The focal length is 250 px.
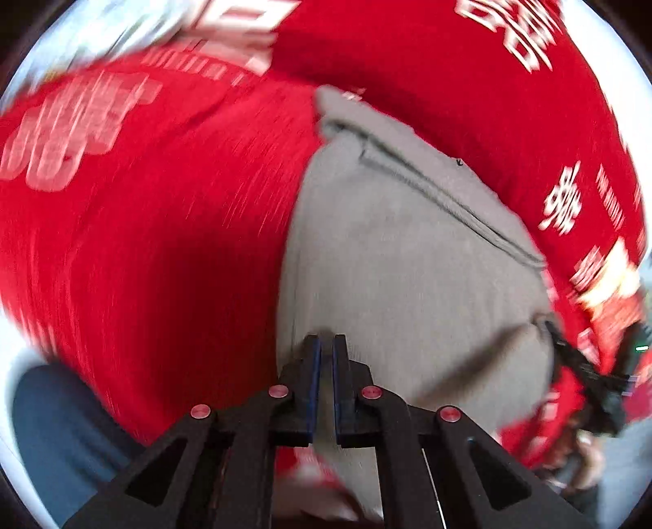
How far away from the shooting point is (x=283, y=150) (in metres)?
0.186

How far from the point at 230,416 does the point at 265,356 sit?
56mm

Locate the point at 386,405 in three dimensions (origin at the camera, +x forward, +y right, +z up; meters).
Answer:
(0.074, 0.019, -0.042)

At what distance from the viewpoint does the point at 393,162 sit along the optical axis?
22.9 cm

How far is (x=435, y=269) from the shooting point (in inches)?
7.39

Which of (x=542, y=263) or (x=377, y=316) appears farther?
(x=542, y=263)

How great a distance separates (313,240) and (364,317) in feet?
0.184

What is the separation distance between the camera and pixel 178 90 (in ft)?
0.627

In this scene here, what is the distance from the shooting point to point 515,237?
302mm

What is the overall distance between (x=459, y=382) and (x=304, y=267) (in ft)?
0.432

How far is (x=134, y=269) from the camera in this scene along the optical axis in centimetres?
11.6

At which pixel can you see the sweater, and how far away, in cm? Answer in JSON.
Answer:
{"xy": [408, 265], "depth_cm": 17.7}

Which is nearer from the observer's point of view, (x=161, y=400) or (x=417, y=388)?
(x=161, y=400)

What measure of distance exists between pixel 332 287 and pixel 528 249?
37.0 centimetres

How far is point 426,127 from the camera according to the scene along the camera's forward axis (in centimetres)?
39.7

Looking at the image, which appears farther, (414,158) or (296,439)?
(414,158)

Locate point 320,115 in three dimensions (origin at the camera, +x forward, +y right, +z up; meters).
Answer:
(0.246, -0.010, 0.188)

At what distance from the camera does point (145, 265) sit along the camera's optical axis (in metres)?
0.119
